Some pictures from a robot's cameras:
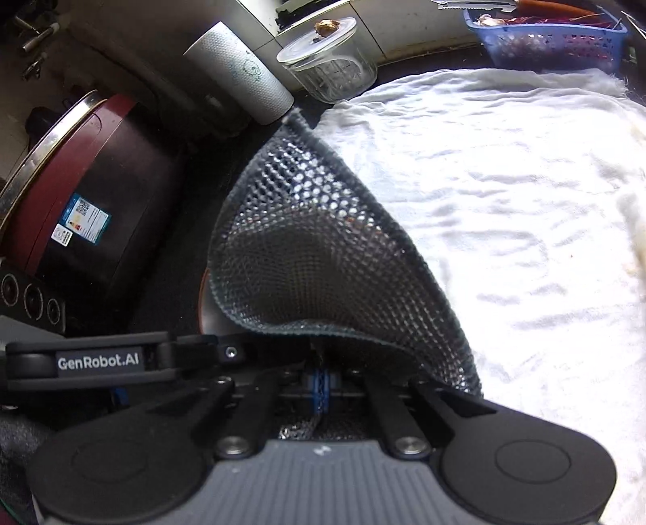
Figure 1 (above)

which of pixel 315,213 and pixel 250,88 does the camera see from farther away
Between pixel 315,213 and pixel 250,88, the more distant from the lens is pixel 250,88.

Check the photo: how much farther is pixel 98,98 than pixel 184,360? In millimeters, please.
The depth gap between pixel 184,360 and the farther pixel 98,98 is 170 mm.

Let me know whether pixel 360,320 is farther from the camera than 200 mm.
no

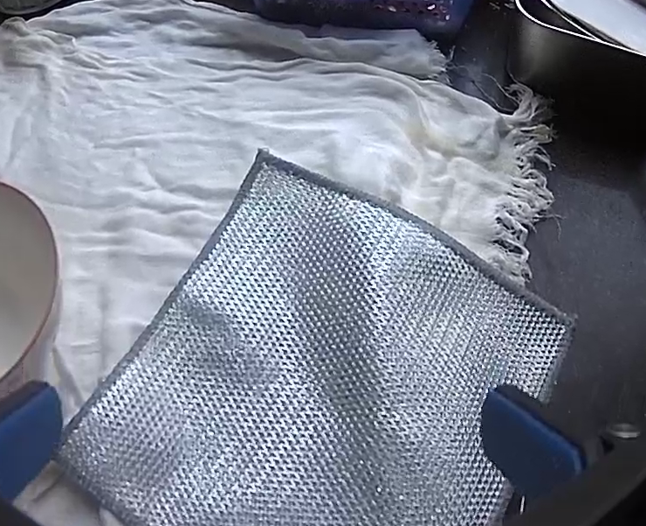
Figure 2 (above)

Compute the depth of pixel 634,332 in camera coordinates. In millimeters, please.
The camera sees pixel 634,332 at a depth of 300 mm.

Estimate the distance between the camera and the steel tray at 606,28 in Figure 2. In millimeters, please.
Looking through the camera, the steel tray at 606,28 in Figure 2 is about 337 mm away.

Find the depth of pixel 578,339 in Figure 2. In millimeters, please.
From the lens, pixel 578,339 in Figure 2 is about 298 mm away.

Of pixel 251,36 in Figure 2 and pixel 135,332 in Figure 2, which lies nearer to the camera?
Weighing pixel 251,36 in Figure 2 against pixel 135,332 in Figure 2 for camera distance, the nearer is pixel 135,332 in Figure 2.

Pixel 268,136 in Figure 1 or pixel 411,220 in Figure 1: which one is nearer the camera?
Pixel 268,136 in Figure 1 and pixel 411,220 in Figure 1 differ in depth, and the closer of them is pixel 411,220 in Figure 1.

